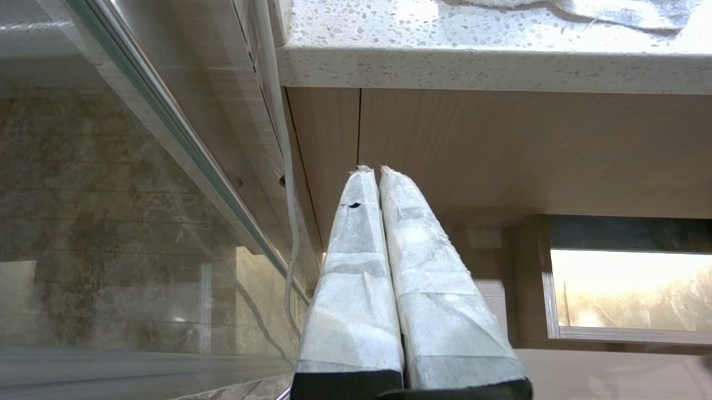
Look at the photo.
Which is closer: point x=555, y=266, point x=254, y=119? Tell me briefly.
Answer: Looks like point x=254, y=119.
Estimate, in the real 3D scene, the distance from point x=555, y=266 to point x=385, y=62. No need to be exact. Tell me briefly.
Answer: Around 705 mm.
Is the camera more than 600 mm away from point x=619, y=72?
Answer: Nope
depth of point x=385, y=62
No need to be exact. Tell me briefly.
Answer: About 259 mm.
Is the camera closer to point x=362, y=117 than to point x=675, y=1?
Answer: Nope
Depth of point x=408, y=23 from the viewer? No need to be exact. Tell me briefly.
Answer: 256 mm or so.
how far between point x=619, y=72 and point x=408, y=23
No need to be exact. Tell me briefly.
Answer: Close to 132 mm.
